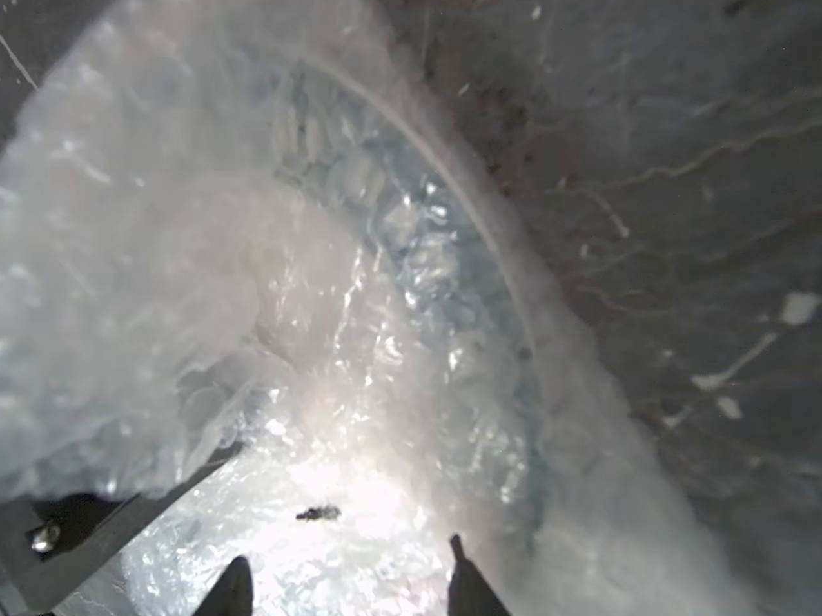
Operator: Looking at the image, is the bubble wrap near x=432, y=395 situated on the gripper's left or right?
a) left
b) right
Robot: b
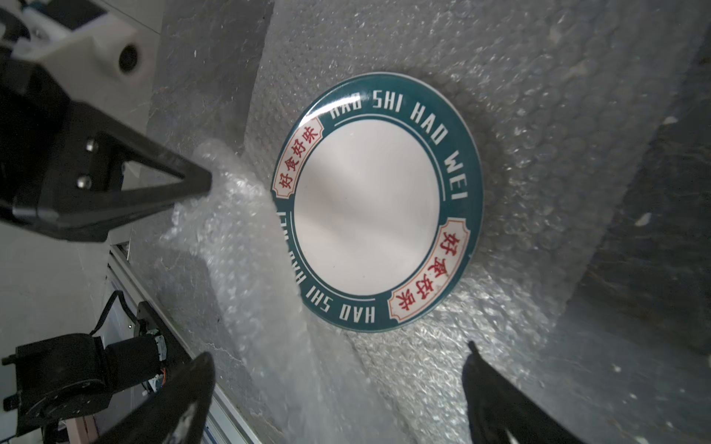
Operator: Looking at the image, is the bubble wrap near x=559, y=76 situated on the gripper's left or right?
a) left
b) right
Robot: b
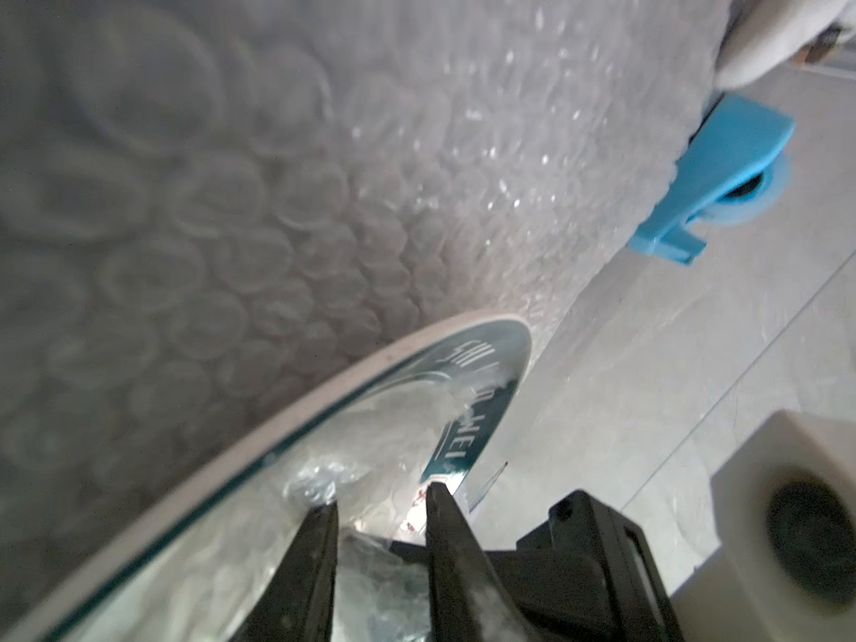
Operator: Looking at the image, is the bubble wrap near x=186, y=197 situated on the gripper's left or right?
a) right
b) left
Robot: b
